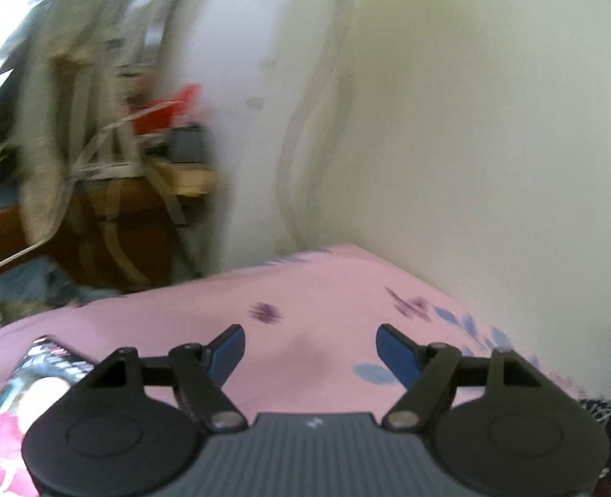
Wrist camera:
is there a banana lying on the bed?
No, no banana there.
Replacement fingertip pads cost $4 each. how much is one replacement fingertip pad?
One replacement fingertip pad costs $4.
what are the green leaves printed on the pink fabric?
The leaves printed on the pink fabric are blue and purple, not green.
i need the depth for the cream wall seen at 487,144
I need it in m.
0.369
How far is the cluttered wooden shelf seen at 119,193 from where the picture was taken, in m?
0.386
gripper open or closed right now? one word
Open
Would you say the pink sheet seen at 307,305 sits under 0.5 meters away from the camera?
Yes.
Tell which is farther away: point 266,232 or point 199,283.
point 266,232
